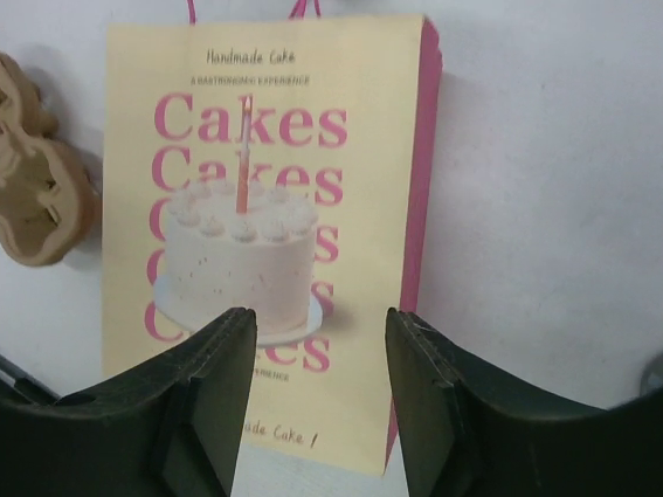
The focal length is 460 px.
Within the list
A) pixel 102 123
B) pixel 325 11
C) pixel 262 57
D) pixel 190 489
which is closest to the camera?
pixel 190 489

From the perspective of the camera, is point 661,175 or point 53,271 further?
point 53,271

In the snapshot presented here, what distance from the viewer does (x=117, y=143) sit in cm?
30.8

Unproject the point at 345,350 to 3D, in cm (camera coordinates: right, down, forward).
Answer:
(0.8, 6.1, 28.0)

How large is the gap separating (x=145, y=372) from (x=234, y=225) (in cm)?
21.5

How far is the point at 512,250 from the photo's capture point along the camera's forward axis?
349 millimetres

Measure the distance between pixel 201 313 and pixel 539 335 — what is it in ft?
0.814

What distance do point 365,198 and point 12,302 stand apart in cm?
45.3

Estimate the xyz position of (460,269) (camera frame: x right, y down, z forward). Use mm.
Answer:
(100, 16, 362)

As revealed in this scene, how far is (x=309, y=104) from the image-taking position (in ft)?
0.894

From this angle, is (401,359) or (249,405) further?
(249,405)

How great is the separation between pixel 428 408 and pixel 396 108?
7.87 inches

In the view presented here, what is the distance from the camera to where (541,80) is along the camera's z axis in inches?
13.07

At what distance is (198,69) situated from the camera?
0.290 m

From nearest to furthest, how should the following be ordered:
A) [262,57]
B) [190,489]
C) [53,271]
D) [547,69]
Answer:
[190,489]
[262,57]
[547,69]
[53,271]

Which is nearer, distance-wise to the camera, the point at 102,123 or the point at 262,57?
the point at 262,57

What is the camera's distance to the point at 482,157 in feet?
1.145

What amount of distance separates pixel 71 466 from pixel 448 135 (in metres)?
0.348

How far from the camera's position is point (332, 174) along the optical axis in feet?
0.893

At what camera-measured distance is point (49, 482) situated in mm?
41

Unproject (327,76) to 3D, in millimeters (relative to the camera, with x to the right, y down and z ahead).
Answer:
(-2, -101, 268)

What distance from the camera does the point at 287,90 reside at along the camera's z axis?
27.6cm

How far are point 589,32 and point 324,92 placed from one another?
20.2 centimetres
